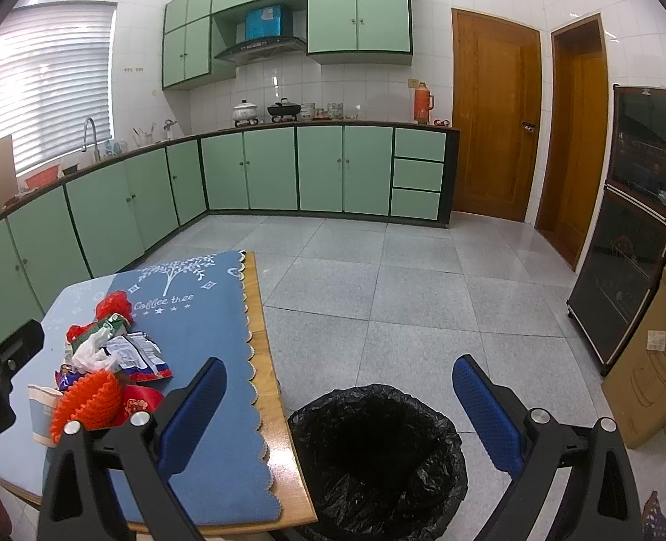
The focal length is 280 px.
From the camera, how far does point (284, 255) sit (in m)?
1.718

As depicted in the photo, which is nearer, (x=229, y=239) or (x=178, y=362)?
(x=178, y=362)

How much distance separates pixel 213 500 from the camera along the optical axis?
0.181 meters

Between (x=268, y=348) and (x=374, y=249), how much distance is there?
4.698ft

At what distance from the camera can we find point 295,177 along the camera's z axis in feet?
7.001

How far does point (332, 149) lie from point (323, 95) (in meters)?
0.760

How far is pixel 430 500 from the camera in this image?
358 mm

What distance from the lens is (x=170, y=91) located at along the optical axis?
2.122 m

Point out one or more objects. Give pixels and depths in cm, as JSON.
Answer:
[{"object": "bin", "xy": [381, 465], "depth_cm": 53.0}]

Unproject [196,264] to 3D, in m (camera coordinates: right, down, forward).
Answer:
(-0.302, -0.014, 0.571)

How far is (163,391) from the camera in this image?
0.950 ft

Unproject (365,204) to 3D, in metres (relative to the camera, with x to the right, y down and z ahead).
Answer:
(0.252, -0.506, 2.122)

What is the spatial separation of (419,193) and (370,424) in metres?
1.793

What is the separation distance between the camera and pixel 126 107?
1.670 metres

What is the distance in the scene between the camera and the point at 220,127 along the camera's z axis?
2.560 meters

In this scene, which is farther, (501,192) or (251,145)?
(501,192)

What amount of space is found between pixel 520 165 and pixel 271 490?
2907 millimetres

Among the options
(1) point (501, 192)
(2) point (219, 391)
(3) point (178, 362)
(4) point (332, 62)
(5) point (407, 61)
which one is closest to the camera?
(2) point (219, 391)
